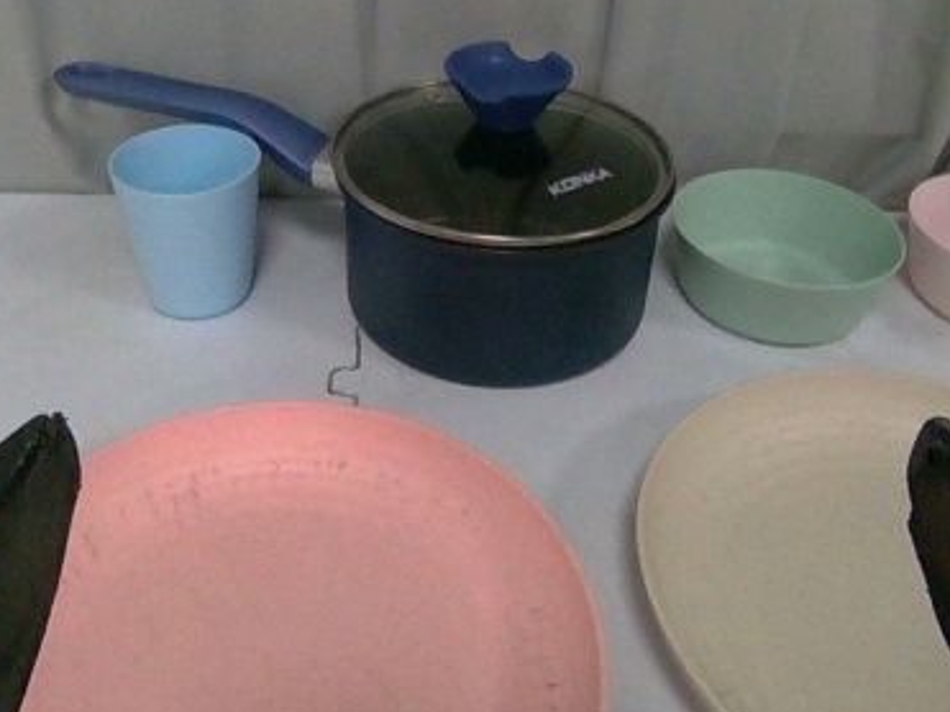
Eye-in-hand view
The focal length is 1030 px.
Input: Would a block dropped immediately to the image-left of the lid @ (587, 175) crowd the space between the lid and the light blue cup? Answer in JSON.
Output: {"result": "yes"}
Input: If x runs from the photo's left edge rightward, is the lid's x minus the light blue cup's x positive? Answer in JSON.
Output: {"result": "yes"}
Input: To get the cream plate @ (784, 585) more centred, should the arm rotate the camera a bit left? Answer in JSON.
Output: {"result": "no"}
